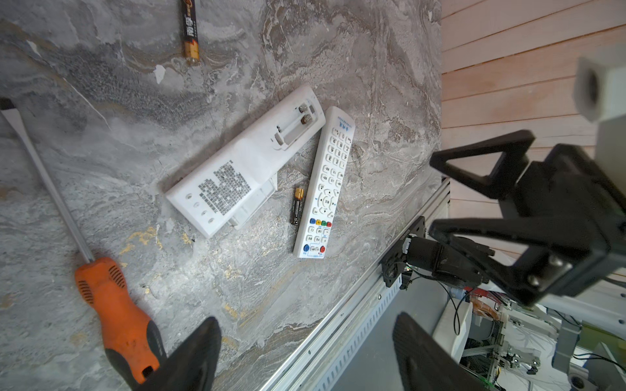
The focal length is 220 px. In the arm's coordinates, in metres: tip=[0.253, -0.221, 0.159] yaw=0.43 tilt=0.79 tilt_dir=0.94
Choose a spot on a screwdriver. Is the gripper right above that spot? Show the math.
Screwdriver: pixel (131, 336)
Spot straight below the gripper: (197, 247)
Offset right in the image ≈ -0.053 m
Offset up in the image ≈ -0.044 m
Image right, in the arm's axes = (cos(yaw), sin(yaw)) = (cos(0.43), sin(0.43)) = (0.909, 0.417)
Image up, in the arm's axes = (-sin(yaw), cos(yaw)) = (-0.417, 0.909)
Move = offset right * image right + offset up * image up = -0.053 * (0.909, 0.417) + (-0.044) * (-0.417, 0.909) = (-0.030, -0.062) m
New position = tip + move = (0.253, -0.221) + (-0.030, -0.062) = (0.223, -0.283) m
Distance to move = sqrt((-0.030)^2 + (-0.062)^2) = 0.069 m
Lined up (within 0.02 m)? 0.069 >= 0.02, so no
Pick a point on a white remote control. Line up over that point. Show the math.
White remote control: pixel (337, 131)
Spot straight below the gripper: (197, 247)
Offset right in the image ≈ 0.162 m
Offset up in the image ≈ 0.113 m
Image right, in the arm's axes = (cos(yaw), sin(yaw)) = (cos(0.43), sin(0.43)) = (0.909, 0.417)
Image up, in the arm's axes = (-sin(yaw), cos(yaw)) = (-0.417, 0.909)
Move = offset right * image right + offset up * image up = 0.162 * (0.909, 0.417) + 0.113 * (-0.417, 0.909) = (0.100, 0.170) m
New position = tip + move = (0.253, -0.221) + (0.100, 0.170) = (0.353, -0.051) m
Distance to move = sqrt(0.100^2 + 0.170^2) = 0.197 m
Lined up before the move (within 0.02 m)? 0.197 >= 0.02, so no
